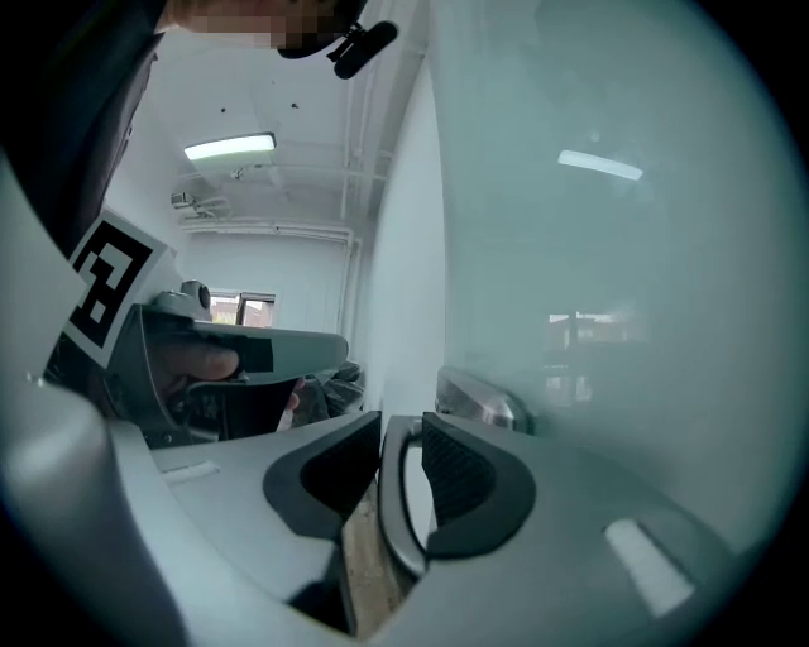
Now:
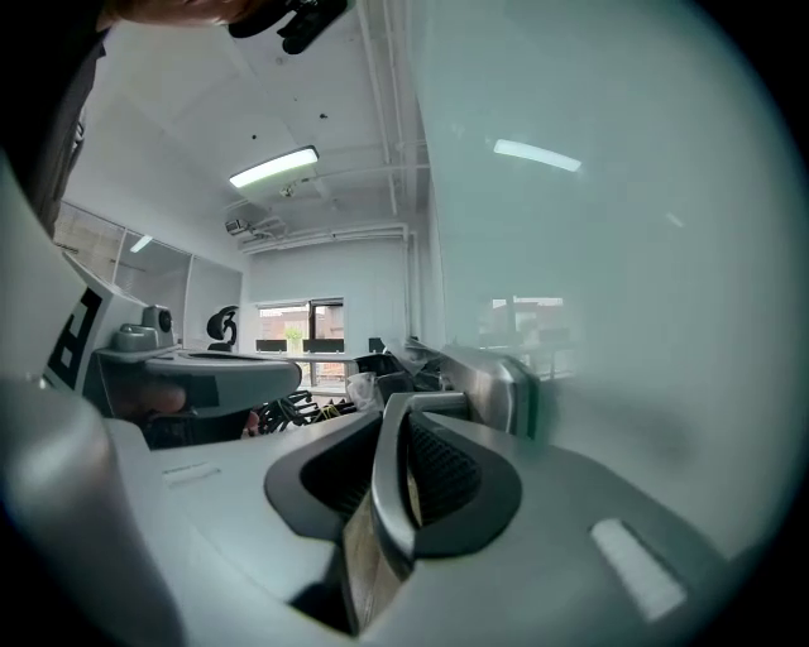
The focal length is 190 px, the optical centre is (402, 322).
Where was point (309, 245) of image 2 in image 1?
[250, 234]
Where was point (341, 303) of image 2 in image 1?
[273, 301]
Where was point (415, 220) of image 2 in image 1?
[362, 228]
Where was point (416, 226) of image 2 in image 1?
[362, 234]
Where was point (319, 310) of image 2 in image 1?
[253, 304]
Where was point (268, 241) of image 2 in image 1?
[209, 222]
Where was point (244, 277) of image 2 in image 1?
[179, 256]
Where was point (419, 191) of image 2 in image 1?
[371, 201]
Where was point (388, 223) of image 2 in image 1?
[334, 226]
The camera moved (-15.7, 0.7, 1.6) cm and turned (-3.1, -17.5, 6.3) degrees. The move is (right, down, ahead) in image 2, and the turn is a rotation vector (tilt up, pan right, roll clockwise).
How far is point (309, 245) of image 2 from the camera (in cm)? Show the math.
Same point in image 1: (250, 234)
Lens distortion: too large to triangulate
Estimated depth: about 347.6 cm
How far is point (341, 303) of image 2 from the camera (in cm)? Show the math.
Same point in image 1: (273, 301)
Lens distortion: too large to triangulate
Estimated depth: about 350.7 cm
